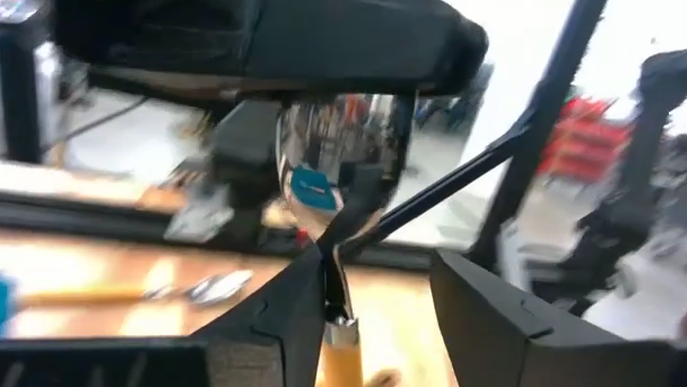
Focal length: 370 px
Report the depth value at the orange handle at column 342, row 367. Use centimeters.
10 cm or so.
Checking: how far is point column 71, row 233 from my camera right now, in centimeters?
41 cm from the camera.
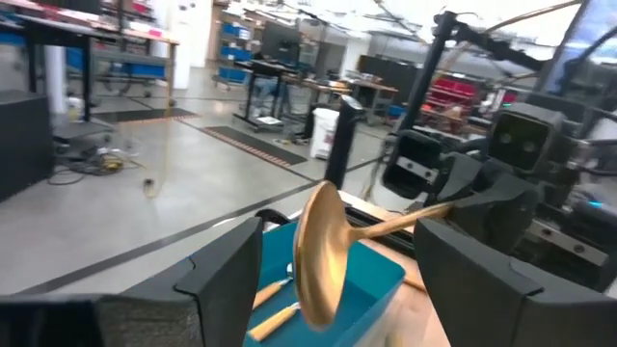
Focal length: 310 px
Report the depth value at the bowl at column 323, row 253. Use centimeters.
11 cm or so.
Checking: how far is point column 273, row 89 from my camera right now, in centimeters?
503 cm from the camera.
